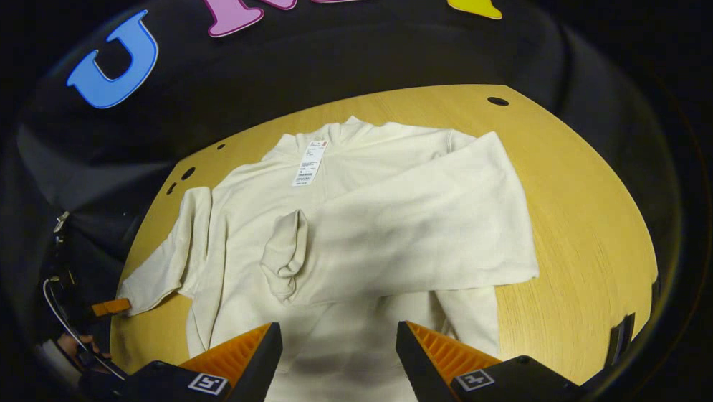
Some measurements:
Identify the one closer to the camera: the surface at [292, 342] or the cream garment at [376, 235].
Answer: Should be the surface at [292, 342].
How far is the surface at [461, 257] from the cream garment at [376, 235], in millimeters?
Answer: roughly 94 mm
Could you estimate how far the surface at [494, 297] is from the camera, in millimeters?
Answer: It's 168 mm away.
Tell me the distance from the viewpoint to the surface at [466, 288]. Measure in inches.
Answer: Approximately 6.9 in.
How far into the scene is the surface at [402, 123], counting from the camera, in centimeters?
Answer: The camera is 42.8 cm from the surface at [402, 123].
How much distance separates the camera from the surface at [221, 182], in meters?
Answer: 0.404 m or so.
